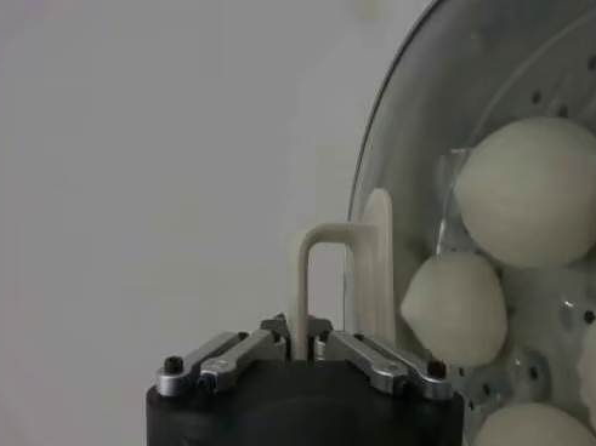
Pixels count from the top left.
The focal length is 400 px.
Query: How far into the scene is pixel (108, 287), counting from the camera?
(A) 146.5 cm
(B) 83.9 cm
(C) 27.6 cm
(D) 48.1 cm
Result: D
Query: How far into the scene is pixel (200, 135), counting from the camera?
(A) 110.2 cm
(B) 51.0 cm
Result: B
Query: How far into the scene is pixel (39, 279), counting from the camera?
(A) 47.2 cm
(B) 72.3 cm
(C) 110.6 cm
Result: A
